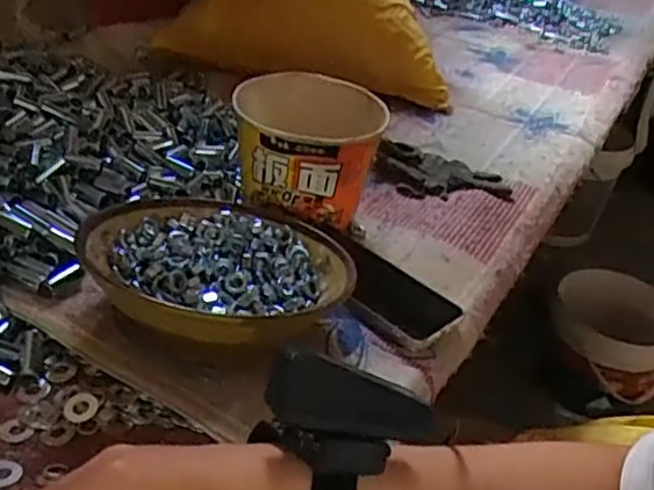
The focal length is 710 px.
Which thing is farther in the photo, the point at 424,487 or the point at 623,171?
the point at 623,171

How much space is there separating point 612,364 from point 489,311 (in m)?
0.595

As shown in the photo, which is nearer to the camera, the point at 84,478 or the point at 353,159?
the point at 84,478

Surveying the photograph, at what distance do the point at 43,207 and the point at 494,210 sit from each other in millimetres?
462

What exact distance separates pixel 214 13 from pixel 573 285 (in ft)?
2.369

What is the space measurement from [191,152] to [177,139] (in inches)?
0.98

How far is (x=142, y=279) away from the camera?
0.503 metres

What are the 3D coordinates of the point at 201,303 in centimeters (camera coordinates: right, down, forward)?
(-8.6, 4.0, 48.6)

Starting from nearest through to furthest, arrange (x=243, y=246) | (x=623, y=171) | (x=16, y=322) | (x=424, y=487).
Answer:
(x=424, y=487), (x=16, y=322), (x=243, y=246), (x=623, y=171)

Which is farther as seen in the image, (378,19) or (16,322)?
(378,19)

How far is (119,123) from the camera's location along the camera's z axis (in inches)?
29.05

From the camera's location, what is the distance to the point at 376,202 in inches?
29.33

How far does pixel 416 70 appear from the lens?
39.07 inches

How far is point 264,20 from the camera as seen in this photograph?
990 millimetres

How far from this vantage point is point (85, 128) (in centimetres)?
67.9

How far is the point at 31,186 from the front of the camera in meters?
0.590

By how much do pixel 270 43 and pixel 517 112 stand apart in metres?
0.372

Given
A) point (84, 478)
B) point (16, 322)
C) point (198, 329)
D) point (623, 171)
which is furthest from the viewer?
point (623, 171)

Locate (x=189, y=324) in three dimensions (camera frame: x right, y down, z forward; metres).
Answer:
(-0.083, 0.048, 0.426)

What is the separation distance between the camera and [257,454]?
30.5 cm

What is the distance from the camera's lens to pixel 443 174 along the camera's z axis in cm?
80.5

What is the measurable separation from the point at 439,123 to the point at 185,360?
0.603 m

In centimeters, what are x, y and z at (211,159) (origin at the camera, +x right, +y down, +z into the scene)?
(-12.1, -9.0, 74.7)
